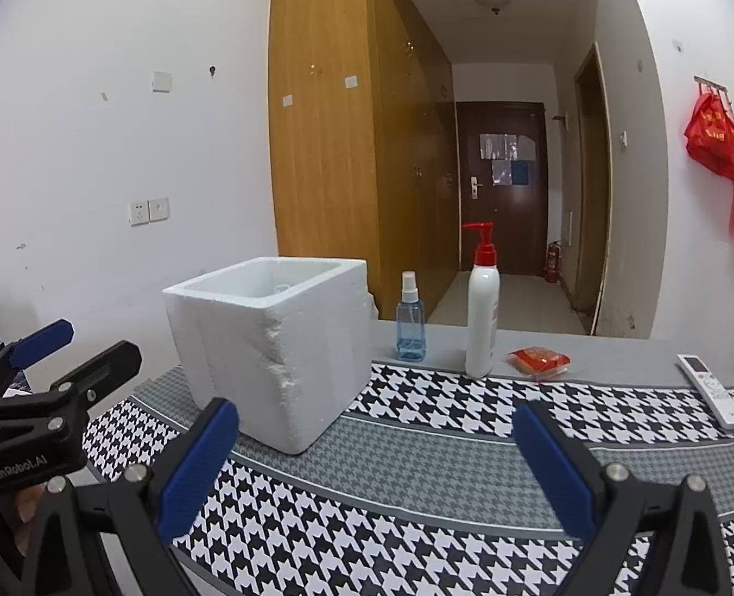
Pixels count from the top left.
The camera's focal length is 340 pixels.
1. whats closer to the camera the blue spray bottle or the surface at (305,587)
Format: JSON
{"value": "surface at (305,587)"}
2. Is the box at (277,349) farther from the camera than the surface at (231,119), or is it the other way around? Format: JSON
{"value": "surface at (231,119)"}
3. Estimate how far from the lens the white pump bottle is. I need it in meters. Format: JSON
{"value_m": 0.388}
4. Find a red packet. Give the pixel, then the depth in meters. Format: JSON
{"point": [538, 361], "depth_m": 0.398}
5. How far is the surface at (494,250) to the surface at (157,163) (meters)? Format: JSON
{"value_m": 1.220}
